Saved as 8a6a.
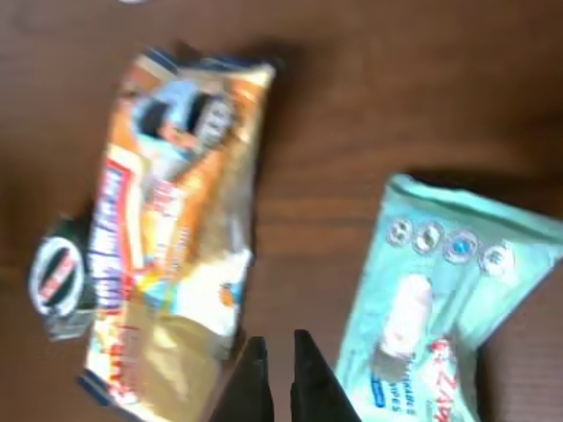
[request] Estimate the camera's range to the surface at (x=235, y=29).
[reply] About 29.4 cm.
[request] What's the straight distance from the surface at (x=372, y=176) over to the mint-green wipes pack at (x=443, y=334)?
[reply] About 8.5 cm.
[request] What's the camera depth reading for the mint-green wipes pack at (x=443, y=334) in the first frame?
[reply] About 18.8 cm.
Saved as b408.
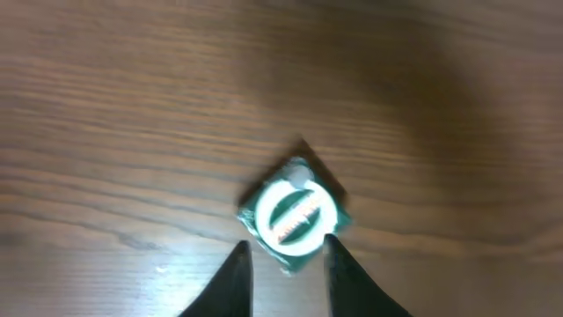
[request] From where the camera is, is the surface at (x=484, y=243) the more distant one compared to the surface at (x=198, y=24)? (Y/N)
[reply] Y.
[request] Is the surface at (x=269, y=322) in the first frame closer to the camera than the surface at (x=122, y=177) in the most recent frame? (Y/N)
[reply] N.
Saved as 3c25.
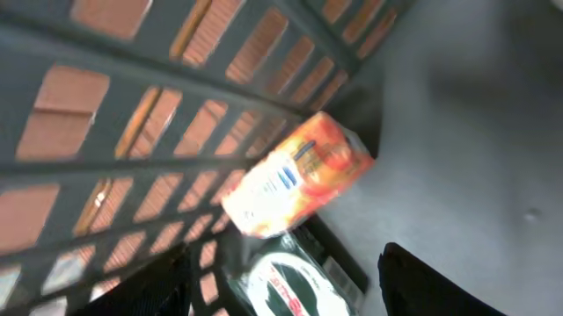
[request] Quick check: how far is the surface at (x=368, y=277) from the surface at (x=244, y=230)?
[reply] About 8.4 cm.
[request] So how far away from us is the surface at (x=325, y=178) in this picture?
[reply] About 13.3 cm.
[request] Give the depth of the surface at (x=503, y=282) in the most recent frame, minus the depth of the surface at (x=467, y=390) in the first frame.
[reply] -4.5 cm.
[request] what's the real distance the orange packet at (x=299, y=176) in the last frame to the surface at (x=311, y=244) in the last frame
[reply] About 6.2 cm.
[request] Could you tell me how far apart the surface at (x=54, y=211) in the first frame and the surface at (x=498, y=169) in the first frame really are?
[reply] About 31.6 cm.
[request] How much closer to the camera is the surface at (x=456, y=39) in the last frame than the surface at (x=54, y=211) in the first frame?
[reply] 21.5 cm.
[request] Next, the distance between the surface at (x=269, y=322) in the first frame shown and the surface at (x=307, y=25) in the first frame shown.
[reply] About 16.9 cm.
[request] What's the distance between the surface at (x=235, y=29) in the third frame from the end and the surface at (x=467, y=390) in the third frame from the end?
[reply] About 23.6 cm.
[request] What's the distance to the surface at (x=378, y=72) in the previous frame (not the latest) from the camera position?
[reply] About 23.9 cm.
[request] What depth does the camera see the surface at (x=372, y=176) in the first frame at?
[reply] About 23.9 cm.
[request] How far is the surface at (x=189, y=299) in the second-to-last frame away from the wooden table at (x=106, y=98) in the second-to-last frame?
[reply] About 16.7 cm.
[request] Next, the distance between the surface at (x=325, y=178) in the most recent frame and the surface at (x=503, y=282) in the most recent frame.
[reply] About 10.9 cm.
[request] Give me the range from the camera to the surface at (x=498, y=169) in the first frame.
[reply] About 21.0 cm.
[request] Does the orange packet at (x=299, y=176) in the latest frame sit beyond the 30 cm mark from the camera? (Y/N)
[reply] N.
